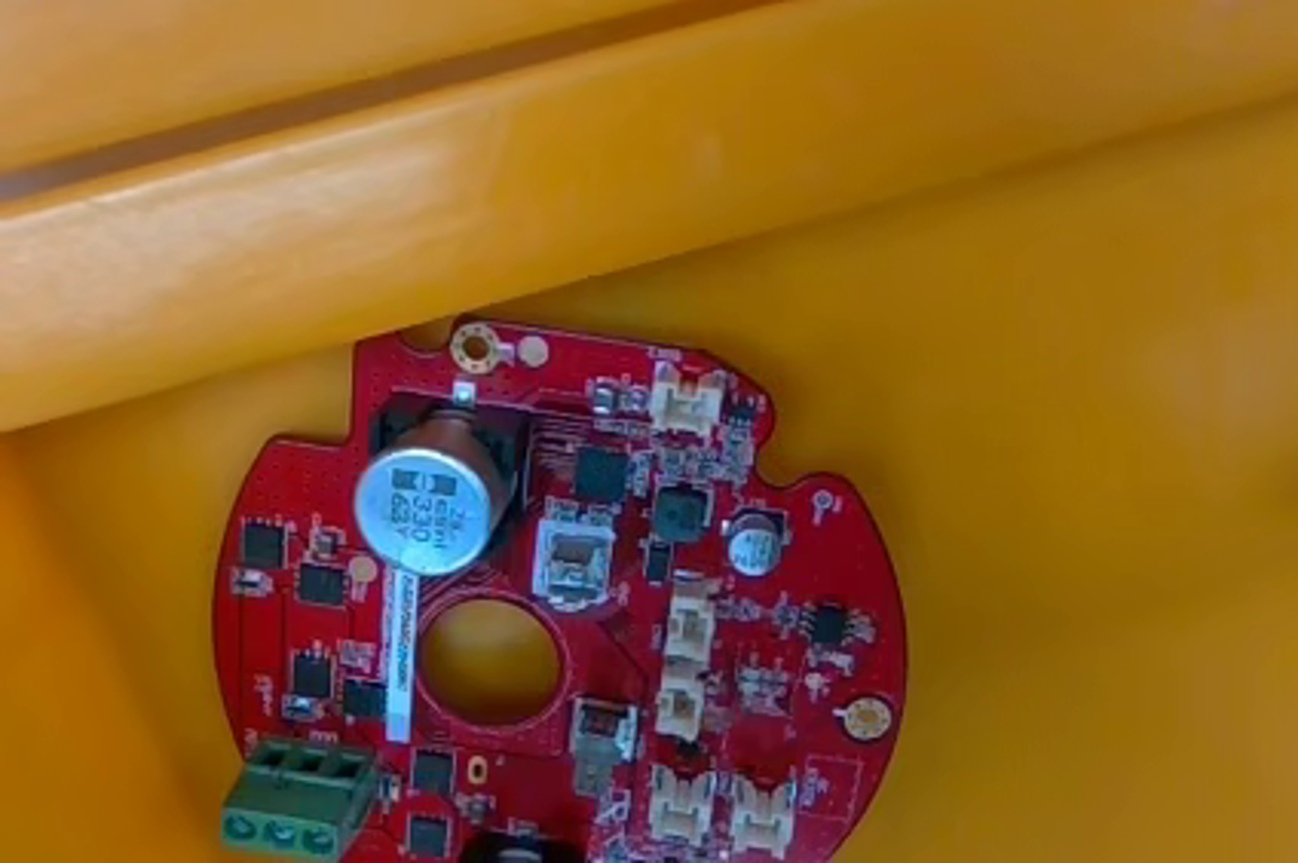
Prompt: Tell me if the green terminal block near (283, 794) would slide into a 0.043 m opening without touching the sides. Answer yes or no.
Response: yes

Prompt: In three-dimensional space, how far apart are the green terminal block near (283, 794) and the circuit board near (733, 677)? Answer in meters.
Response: 0.060

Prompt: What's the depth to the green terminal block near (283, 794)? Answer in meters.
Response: 0.154

